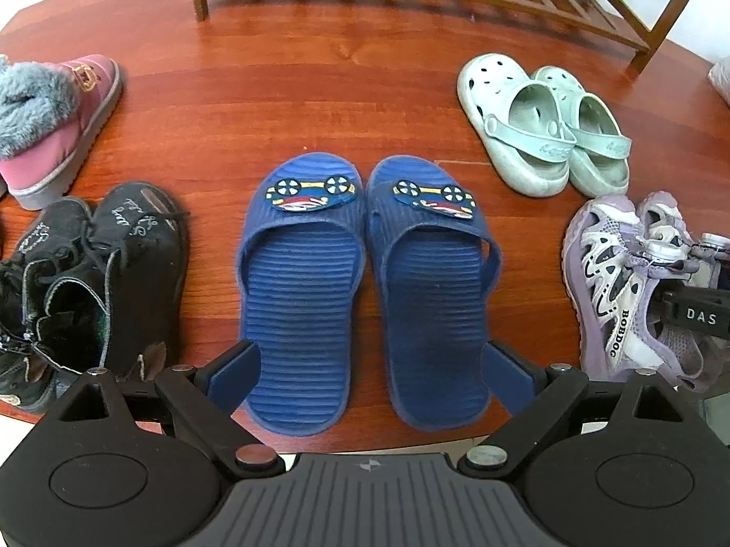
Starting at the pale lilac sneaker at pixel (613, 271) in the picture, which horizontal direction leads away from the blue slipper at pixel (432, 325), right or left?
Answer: right
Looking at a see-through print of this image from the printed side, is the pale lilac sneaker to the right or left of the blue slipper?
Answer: right
